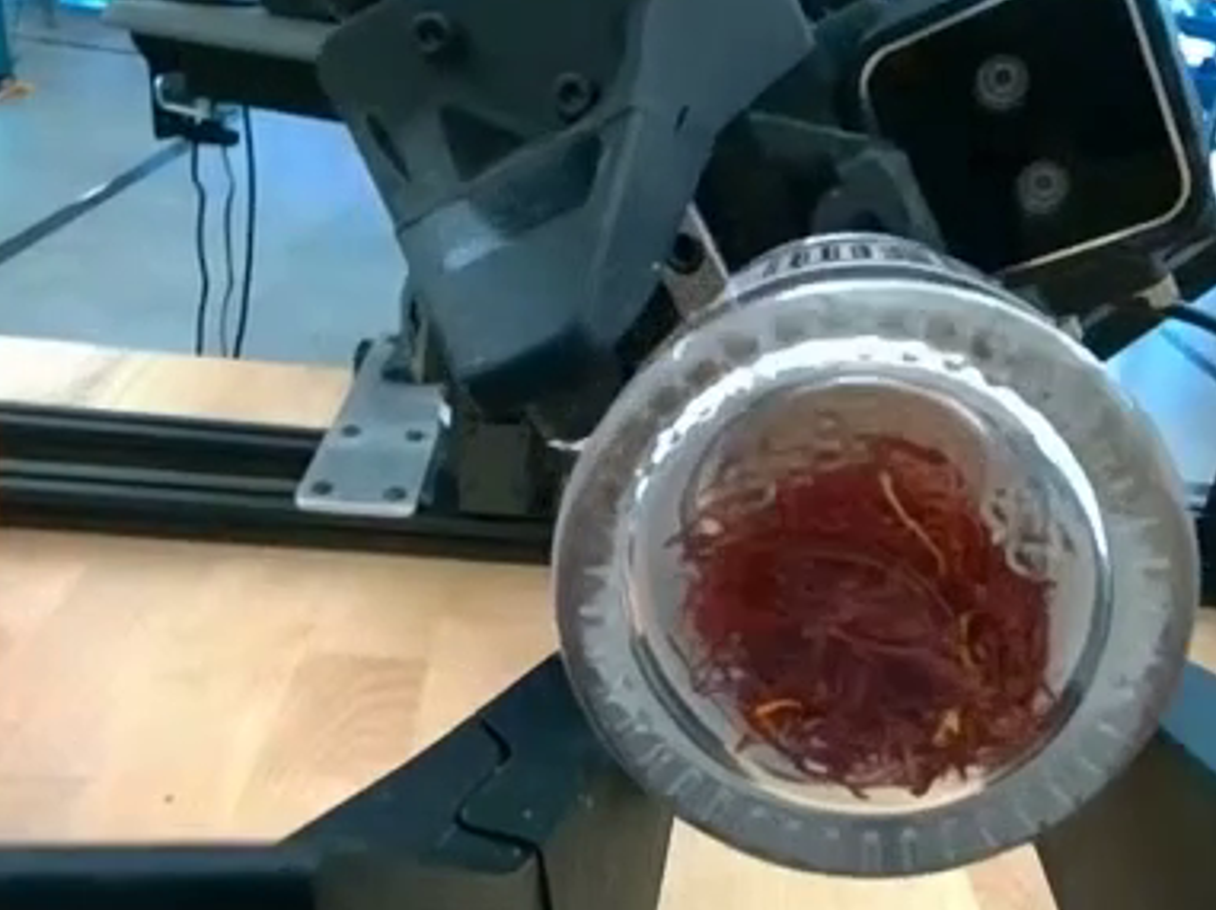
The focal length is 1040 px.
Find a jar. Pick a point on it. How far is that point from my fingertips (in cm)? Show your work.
Where the fingertips would meet: at (828, 615), depth ≈ 11.0 cm
Jar: at (863, 359), depth ≈ 6.9 cm
Forward = object depth − fingertip depth = 6.9 − 11.0 = -4.1 cm
Right of the fingertips ≈ -0.1 cm
Down from the fingertips ≈ -2.4 cm
Straight-line distance = √(forward² + right² + down²) = √((-4.1)² + (-0.1)² + (-2.4)²) = 4.8 cm
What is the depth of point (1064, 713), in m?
0.071
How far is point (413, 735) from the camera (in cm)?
35.8
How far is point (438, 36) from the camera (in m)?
0.131
